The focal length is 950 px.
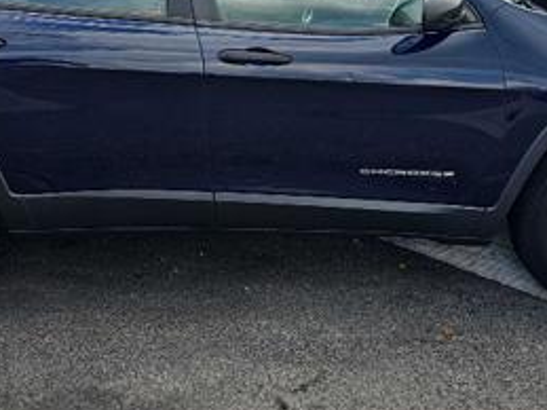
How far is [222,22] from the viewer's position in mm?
3433

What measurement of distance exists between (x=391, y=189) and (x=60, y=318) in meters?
1.36

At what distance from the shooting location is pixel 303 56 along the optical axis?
3.42 meters

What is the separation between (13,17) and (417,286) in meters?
1.94

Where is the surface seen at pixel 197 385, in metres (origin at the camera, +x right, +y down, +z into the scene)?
(-0.26, 0.60, 3.26)

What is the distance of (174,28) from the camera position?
3.42m

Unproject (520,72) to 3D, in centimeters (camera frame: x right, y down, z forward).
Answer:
(90, -48, 348)

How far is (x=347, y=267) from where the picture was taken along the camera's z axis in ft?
13.6

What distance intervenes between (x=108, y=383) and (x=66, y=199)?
0.74 m

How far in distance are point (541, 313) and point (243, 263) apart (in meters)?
1.23

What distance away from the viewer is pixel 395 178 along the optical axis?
3604 millimetres

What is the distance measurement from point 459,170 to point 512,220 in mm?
386

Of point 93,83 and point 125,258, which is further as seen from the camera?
point 125,258

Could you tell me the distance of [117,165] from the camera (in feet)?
11.6

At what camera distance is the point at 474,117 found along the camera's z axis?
350cm

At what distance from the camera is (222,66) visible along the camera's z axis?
3401 mm

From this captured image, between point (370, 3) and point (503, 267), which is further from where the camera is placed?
point (503, 267)

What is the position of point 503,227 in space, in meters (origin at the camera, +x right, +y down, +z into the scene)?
(0.90, 0.08, 3.79)

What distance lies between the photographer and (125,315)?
3705 millimetres

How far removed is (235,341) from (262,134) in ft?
2.50
